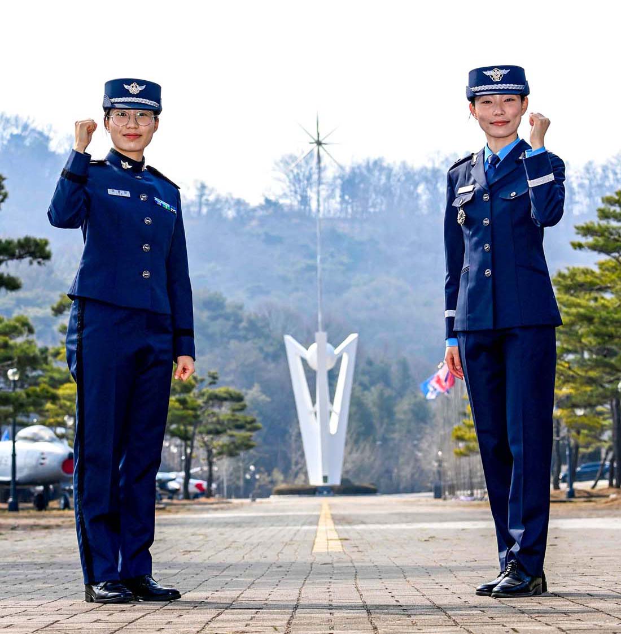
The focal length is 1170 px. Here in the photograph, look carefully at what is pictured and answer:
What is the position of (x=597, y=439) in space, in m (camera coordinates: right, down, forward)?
(13.36, 5.73, 54.38)

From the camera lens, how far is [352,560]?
8.73 metres

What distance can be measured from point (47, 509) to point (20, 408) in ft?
29.5

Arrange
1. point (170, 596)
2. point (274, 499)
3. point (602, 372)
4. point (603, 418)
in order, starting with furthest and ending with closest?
1. point (274, 499)
2. point (603, 418)
3. point (602, 372)
4. point (170, 596)

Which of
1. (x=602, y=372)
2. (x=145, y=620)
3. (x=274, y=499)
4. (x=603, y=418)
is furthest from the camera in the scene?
(x=274, y=499)

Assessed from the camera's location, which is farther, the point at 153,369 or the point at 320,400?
the point at 320,400

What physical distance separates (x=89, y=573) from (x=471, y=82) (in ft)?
9.14

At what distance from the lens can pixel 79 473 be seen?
5.07 meters

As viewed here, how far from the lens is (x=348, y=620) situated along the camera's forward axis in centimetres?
414

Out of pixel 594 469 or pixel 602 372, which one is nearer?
pixel 602 372

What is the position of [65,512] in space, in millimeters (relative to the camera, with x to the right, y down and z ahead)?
(-6311, 5033, 30000)

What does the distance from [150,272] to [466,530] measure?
10430 millimetres

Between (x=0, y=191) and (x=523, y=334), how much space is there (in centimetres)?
1982

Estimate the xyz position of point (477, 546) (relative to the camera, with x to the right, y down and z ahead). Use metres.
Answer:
(1.52, 2.08, 10.61)

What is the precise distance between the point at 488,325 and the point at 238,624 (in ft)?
6.12

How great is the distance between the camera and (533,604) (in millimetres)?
4547

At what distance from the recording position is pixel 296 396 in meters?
71.3

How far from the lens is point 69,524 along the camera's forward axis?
2033 centimetres

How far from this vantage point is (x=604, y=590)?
523 centimetres

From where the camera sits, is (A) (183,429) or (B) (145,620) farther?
(A) (183,429)

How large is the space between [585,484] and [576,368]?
3423cm

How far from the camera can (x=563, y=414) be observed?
3884 cm

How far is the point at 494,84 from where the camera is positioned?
5.31 metres
